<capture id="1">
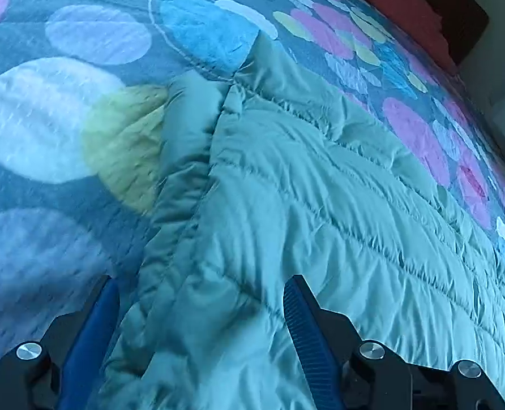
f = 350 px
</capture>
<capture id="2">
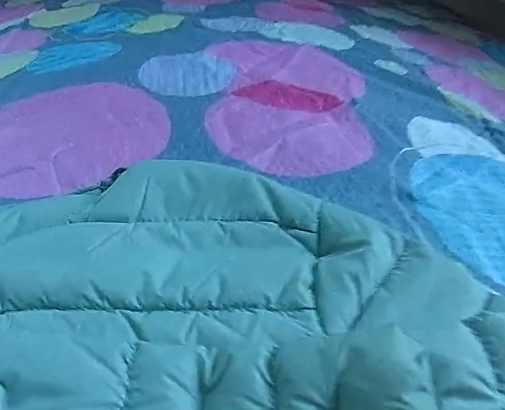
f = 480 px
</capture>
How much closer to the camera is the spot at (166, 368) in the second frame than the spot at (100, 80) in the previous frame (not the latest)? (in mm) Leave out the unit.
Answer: 38
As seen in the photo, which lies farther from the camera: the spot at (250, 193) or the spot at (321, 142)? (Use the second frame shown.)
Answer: spot at (321, 142)
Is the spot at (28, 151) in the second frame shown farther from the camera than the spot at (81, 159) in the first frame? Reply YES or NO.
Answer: YES
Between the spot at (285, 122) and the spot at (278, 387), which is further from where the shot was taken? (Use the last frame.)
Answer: spot at (285, 122)
